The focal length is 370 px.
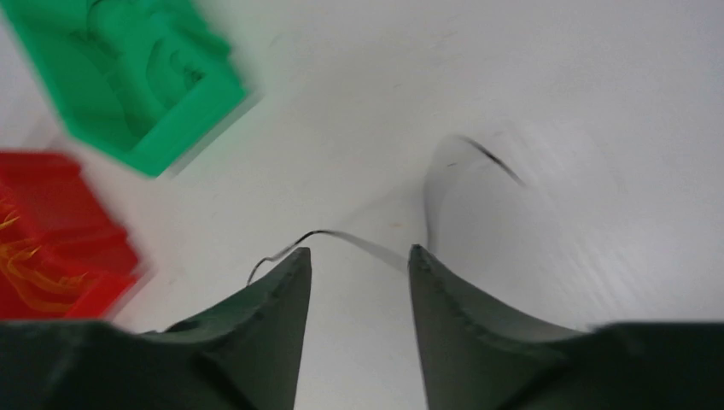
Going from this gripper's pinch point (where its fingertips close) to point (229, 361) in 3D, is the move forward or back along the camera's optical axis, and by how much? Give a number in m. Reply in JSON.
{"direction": "back", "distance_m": 0.106}

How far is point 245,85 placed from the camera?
1.031 feet

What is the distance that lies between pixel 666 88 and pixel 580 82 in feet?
0.154

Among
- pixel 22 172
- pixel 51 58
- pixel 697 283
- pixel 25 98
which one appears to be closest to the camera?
pixel 697 283

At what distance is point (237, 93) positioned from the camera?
0.925 feet

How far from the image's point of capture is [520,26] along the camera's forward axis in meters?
0.240

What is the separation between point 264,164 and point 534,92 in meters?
0.216

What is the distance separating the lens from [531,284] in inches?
9.98

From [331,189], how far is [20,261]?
1.101 ft

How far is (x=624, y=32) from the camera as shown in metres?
0.222

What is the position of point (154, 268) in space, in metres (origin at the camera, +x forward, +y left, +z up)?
(0.370, 0.209, -0.064)

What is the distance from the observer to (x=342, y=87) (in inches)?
11.25

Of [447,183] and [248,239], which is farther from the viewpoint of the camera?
[248,239]

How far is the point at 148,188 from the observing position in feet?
1.189

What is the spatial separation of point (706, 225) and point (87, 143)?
16.99 inches

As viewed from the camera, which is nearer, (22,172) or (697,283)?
(697,283)

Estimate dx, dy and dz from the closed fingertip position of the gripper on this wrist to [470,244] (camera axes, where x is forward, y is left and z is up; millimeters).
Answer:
(115, -82, -10)

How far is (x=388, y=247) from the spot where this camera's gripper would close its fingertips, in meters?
0.139

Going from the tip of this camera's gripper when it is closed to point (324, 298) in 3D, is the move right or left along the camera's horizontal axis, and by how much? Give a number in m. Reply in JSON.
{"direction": "left", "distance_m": 0.029}

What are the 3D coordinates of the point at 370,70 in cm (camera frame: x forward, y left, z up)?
(27.7, -0.8, 10.3)

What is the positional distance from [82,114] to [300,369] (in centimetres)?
29.8

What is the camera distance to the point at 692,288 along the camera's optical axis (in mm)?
223

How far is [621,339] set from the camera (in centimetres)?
3.1

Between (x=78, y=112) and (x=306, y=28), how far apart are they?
7.35 inches

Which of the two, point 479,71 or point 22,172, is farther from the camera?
point 22,172

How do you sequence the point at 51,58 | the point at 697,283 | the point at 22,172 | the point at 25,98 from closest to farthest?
the point at 697,283 < the point at 51,58 < the point at 22,172 < the point at 25,98

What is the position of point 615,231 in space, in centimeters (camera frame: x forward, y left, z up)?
(23.3, -16.6, -1.6)
